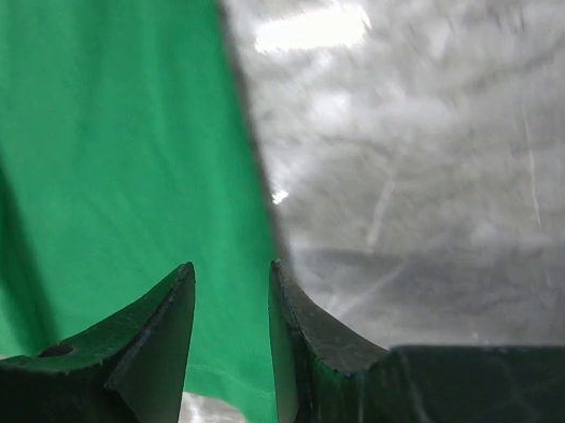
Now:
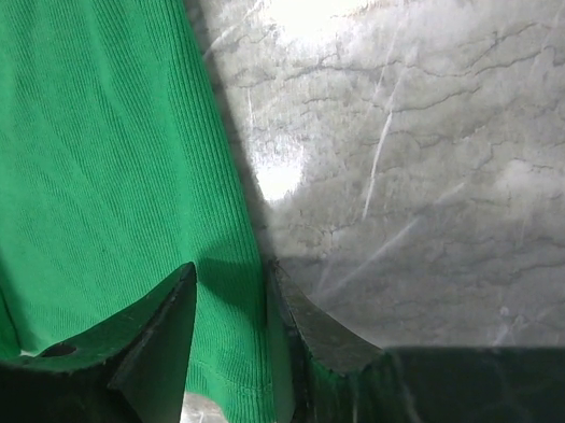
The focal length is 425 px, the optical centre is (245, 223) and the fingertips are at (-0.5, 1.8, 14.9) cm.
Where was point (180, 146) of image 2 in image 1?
[222, 192]
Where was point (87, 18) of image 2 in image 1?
[150, 83]
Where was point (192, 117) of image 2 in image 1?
[234, 170]
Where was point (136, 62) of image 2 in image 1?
[187, 121]
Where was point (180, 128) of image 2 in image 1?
[223, 178]
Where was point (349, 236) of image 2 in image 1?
[355, 271]
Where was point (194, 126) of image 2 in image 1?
[235, 177]
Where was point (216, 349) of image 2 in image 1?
[237, 358]
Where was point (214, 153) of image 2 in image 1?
[249, 198]
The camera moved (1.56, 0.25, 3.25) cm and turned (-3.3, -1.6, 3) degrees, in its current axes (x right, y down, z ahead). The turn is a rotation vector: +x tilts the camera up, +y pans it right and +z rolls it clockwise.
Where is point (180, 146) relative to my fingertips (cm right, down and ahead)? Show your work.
Same point in image 1: (222, 192)
Lens distortion: small
Corrected for the turn = (222, 192) rotated by (3.3, 1.6, -3) degrees = (232, 168)
Parallax in x = 232 - 180 = 52 px
Pixels from centre = 232 - 245 = -13 px
Depth = (focal length * move right - pixels from centre * move ahead) / parallax = (425 * 1.56 - (-13) * 3.25) / 52 = (663 - (-42.25)) / 52 = 705.25 / 52 = 13.6 cm
Right of the camera = (x - centre x) * depth / focal length = (180 - 245) * 13.6 / 425 = -2.1 cm
Down from the camera = (y - centre y) * depth / focal length = (146 - 223) * 13.6 / 425 = -2.5 cm
Offset = (right, down, depth) - fingertips = (-2.1, -2.5, 13.6) - (-0.5, 1.8, 14.9) = (-1.6, -4.3, -1.3) cm
Between the fingers? no
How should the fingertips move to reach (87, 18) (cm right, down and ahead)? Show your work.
Same point in image 1: (150, 83)
Lens distortion: small
Corrected for the turn = (150, 83) rotated by (3.3, 1.6, -3) degrees = (153, 61)
Parallax in x = 153 - 87 = 66 px
Pixels from centre = 153 - 245 = -92 px
Depth = (focal length * move right - pixels from centre * move ahead) / parallax = (425 * 1.56 - (-92) * 3.25) / 66 = (663 - (-299)) / 66 = 962 / 66 = 14.6 cm
Right of the camera = (x - centre x) * depth / focal length = (87 - 245) * 14.6 / 425 = -5.4 cm
Down from the camera = (y - centre y) * depth / focal length = (18 - 223) * 14.6 / 425 = -7.0 cm
Offset = (right, down, depth) - fingertips = (-5.4, -7.0, 14.6) - (-0.5, 1.8, 14.9) = (-4.9, -8.8, -0.3) cm
Between the fingers? no
